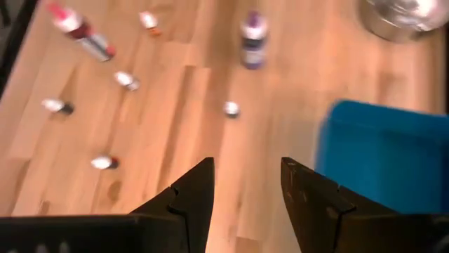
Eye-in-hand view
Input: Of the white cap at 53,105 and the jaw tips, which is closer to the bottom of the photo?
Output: the jaw tips
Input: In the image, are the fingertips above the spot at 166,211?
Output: yes
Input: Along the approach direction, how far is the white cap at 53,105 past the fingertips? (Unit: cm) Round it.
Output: about 25 cm
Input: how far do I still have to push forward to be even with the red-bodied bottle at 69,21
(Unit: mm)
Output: about 245 mm
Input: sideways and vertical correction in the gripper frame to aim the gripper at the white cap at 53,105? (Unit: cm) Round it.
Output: left by 28 cm, down by 4 cm
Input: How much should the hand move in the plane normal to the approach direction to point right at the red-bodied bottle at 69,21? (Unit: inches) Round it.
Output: left by 9 in, up by 3 in
